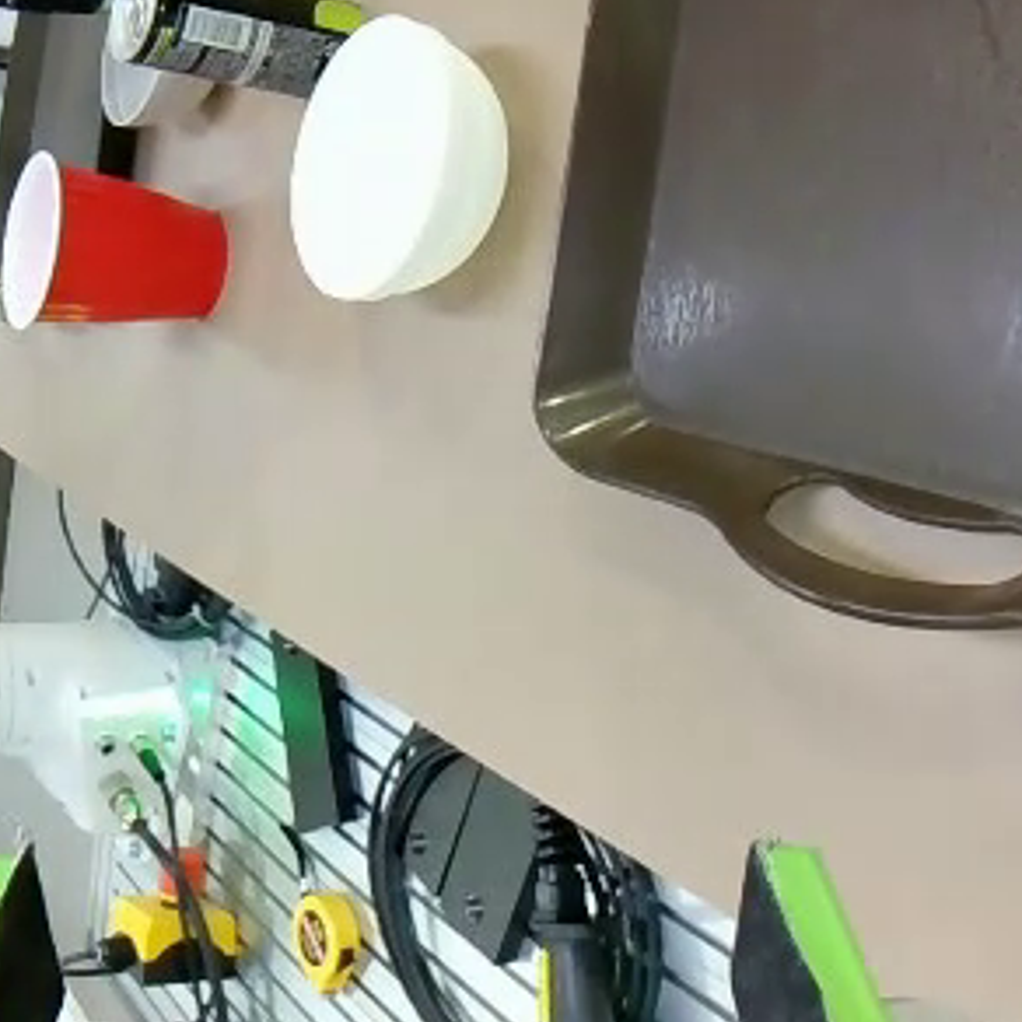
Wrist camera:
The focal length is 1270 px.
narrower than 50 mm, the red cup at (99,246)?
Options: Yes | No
No
